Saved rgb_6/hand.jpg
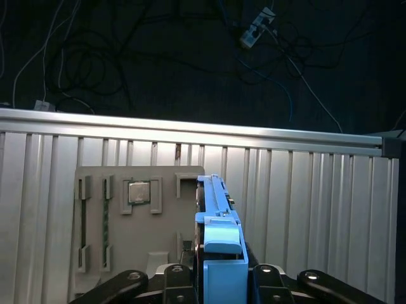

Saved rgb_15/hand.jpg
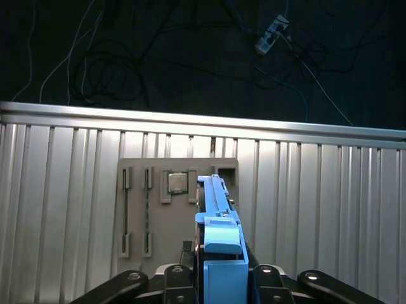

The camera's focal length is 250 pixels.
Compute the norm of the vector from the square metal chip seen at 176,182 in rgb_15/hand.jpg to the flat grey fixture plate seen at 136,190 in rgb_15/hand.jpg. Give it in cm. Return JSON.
{"result_cm": 6.9}
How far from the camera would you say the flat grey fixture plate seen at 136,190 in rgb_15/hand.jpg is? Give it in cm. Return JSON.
{"result_cm": 42.5}
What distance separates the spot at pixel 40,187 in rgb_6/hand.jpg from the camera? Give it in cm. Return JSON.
{"result_cm": 39.9}
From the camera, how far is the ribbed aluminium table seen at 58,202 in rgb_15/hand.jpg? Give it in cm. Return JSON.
{"result_cm": 42.2}
